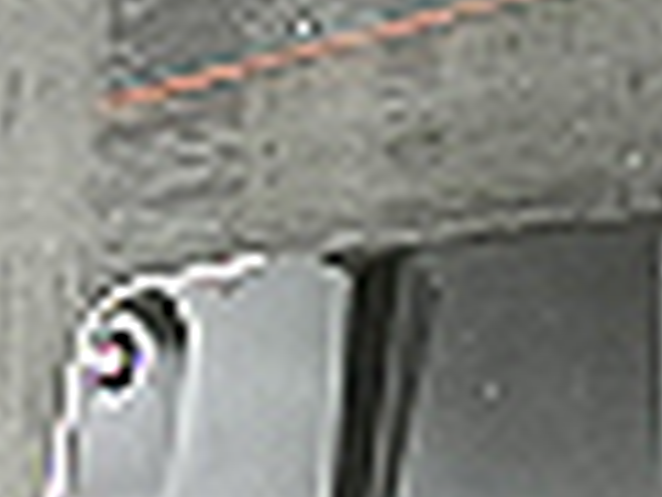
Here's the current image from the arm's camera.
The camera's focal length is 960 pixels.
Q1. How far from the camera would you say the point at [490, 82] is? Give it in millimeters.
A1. 852

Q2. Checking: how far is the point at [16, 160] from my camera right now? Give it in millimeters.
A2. 1227

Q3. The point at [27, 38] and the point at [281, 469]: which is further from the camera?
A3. point at [27, 38]

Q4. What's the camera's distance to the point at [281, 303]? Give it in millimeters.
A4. 610

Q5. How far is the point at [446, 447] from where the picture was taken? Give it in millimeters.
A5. 552

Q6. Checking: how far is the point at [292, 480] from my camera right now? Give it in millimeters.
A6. 568

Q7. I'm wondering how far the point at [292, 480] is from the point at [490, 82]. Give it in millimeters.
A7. 432

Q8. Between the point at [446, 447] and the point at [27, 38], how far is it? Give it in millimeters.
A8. 904

